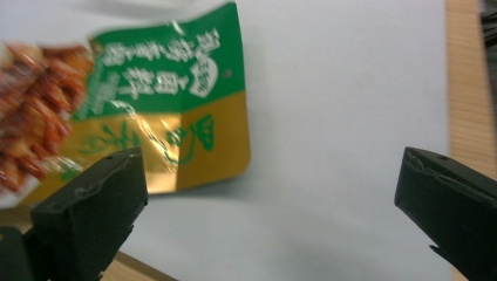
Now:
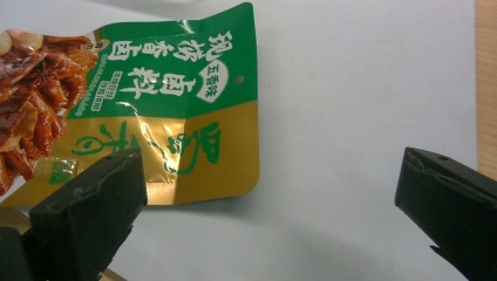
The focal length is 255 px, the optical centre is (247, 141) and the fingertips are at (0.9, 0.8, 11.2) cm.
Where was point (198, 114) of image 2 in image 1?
[192, 107]
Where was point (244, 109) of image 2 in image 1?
[234, 100]
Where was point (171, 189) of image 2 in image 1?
[172, 178]
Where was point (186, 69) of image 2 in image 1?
[178, 68]
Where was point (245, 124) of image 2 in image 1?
[235, 113]
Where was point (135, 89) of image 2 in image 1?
[133, 91]
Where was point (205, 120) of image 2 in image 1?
[199, 112]
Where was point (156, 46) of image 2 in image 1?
[149, 49]
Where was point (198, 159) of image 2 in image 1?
[195, 149]
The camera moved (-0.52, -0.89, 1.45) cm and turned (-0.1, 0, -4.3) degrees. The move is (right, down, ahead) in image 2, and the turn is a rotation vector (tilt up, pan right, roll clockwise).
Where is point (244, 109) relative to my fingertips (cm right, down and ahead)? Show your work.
In image 1: (234, 100)
Lens distortion: small
Corrected for the turn = (234, 100) rotated by (0.1, 0, 4.3) degrees = (237, 99)
Disparity in y = 99 − 109 = -10 px
Pixels from centre = 99 − 141 = -42 px
Depth = (focal length × move down − pixels from centre × move ahead) / disparity = (255 × (-0.89) − (-42) × 1.45) / (-10) = (-226.95 − (-60.9)) / (-10) = -166.05 / (-10) = 16.6 cm
Right of the camera = (x − centre x) × depth / focal length = (244 − 247) × 16.6 / 255 = -0.2 cm
Down from the camera = (y − centre y) × depth / focal length = (109 − 141) × 16.6 / 255 = -2.1 cm
From the fingertips = (right, down, depth) − fingertips = (-0.2, -2.1, 16.6) − (0.9, 0.8, 11.2) = (-1.1, -2.9, 5.4) cm
If I closed now, would that point be between the fingertips? no
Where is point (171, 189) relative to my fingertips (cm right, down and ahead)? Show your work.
In image 1: (172, 178)
Lens distortion: small
Corrected for the turn = (172, 178) rotated by (0.1, 0, 4.3) degrees = (169, 172)
Disparity in y = 172 − 189 = -17 px
Pixels from centre = 172 − 141 = 31 px
Depth = (focal length × move down − pixels from centre × move ahead) / disparity = (255 × (-0.89) − 31 × 1.45) / (-17) = (-226.95 − 44.95) / (-17) = -271.9 / (-17) = 16.0 cm
Right of the camera = (x − centre x) × depth / focal length = (171 − 247) × 16.0 / 255 = -4.8 cm
Down from the camera = (y − centre y) × depth / focal length = (189 − 141) × 16.0 / 255 = 3.0 cm
From the fingertips = (right, down, depth) − fingertips = (-4.8, 3.0, 16.0) − (0.9, 0.8, 11.2) = (-5.7, 2.2, 4.8) cm
If I closed now, would that point be between the fingertips? no
